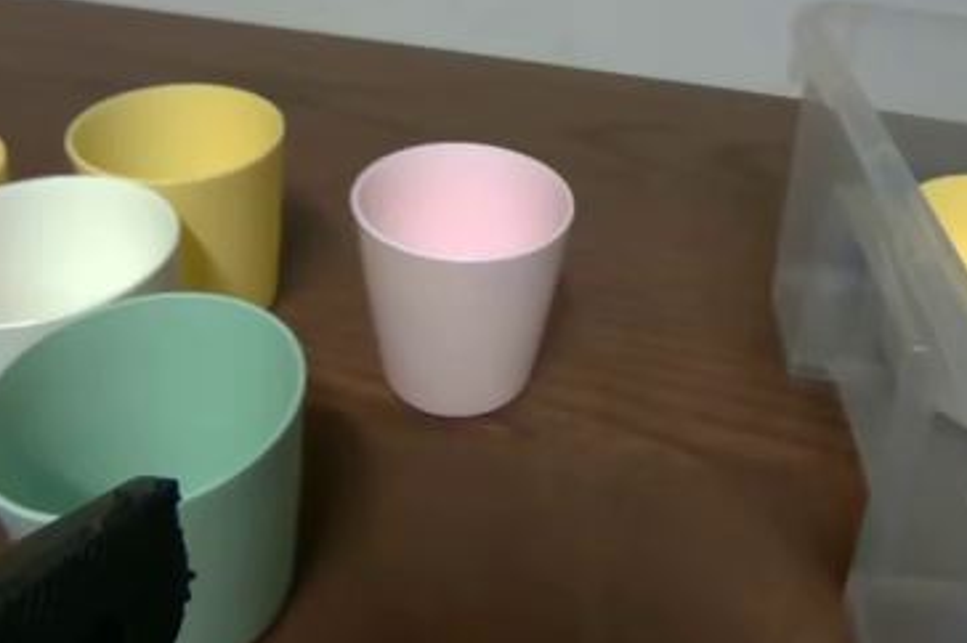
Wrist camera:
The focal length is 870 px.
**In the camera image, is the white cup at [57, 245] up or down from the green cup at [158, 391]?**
up

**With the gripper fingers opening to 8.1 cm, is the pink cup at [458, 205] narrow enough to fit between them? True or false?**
true

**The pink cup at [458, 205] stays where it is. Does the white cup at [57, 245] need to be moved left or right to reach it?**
right

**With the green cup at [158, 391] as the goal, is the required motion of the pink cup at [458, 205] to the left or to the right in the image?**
left

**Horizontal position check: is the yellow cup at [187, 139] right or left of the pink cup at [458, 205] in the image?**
left

